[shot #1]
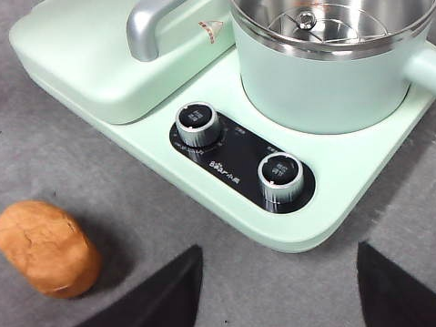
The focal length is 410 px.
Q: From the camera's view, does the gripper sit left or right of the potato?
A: right
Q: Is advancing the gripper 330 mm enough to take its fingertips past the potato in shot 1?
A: Yep
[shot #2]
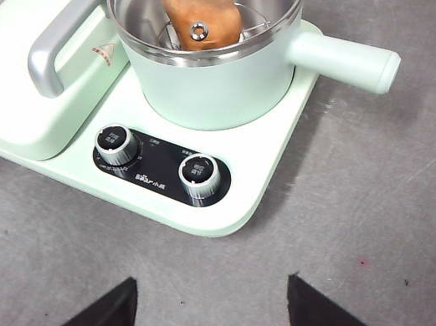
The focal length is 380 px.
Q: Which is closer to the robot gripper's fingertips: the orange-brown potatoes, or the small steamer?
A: small steamer
